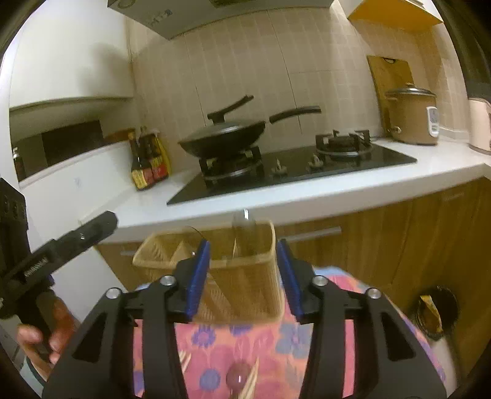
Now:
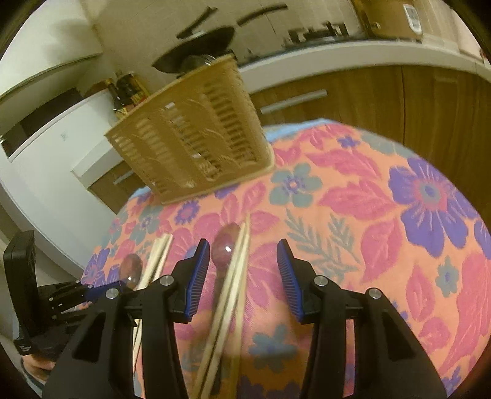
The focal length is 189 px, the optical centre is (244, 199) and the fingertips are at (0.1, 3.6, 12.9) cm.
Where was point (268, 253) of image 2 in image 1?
[270, 388]
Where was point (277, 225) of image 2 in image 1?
[278, 370]
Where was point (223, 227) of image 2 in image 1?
[236, 361]
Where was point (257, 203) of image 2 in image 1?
[265, 349]
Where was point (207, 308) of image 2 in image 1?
out of view
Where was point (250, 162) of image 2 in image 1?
[264, 313]
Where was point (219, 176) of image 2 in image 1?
[236, 318]
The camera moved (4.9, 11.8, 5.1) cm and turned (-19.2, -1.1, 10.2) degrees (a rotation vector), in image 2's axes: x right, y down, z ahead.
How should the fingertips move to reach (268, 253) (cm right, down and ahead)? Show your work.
In image 1: (270, 388)
Lens distortion: too large to triangulate
Estimated depth ≈ 15.9 cm
Right of the camera = (x - centre x) · depth / focal length = (268 - 244) · 15.9 / 189 = 2.0 cm
Down from the camera = (y - centre y) · depth / focal length = (253 - 199) · 15.9 / 189 = 4.5 cm
Offset = (right, down, depth) - fingertips = (2.0, 4.5, 15.9) - (0.1, 3.6, 12.9) = (1.9, 0.9, 3.0) cm
Between the fingers? no
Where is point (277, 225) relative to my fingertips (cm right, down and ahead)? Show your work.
In image 1: (278, 370)
Lens distortion: too large to triangulate
Estimated depth ≈ 17.5 cm
Right of the camera = (x - centre x) · depth / focal length = (277 - 244) · 17.5 / 189 = 3.1 cm
Down from the camera = (y - centre y) · depth / focal length = (225 - 199) · 17.5 / 189 = 2.4 cm
Offset = (right, down, depth) - fingertips = (3.1, 2.4, 17.5) - (0.1, 3.6, 12.9) = (3.0, -1.2, 4.6) cm
Between the fingers? no
